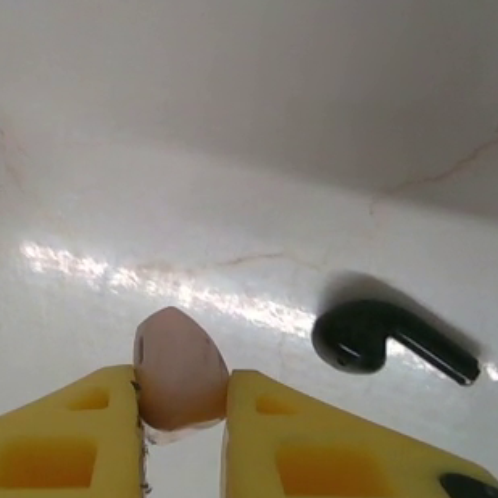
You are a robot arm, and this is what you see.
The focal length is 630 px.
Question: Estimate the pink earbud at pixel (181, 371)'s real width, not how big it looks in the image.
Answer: Approximately 1.2 cm

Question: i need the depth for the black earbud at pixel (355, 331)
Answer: Approximately 12.6 cm

